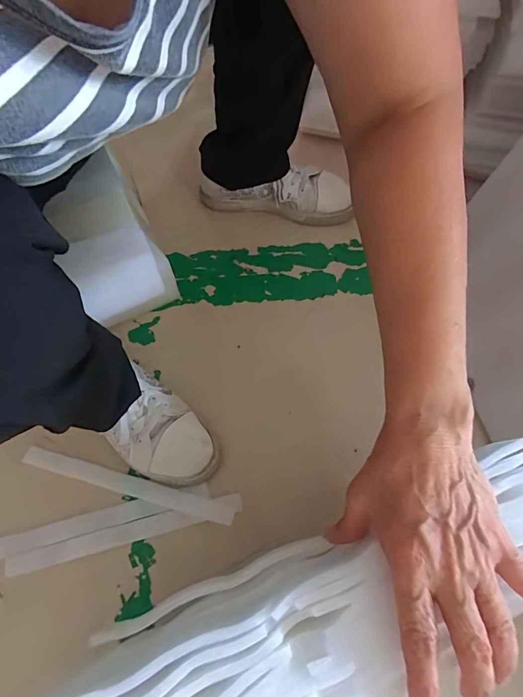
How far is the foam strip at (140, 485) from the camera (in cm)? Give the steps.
Endpoints: (24, 456), (234, 517)
True span ≈ 24.9 cm
Span in pixels = √((234 - 24)² + (517 - 456)²) = 219 px
Focal length ≈ 400 px
Depth = focal length · true span / span in pixels = 400 · 24.9 / 219 = 45.5 cm
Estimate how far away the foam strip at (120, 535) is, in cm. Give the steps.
Endpoints: (0, 559), (234, 493)
True span ≈ 26.3 cm
Span in pixels = √((234 - 0)² + (559 - 493)²) = 243 px
Depth = focal length · true span / span in pixels = 400 · 26.3 / 243 = 43.3 cm
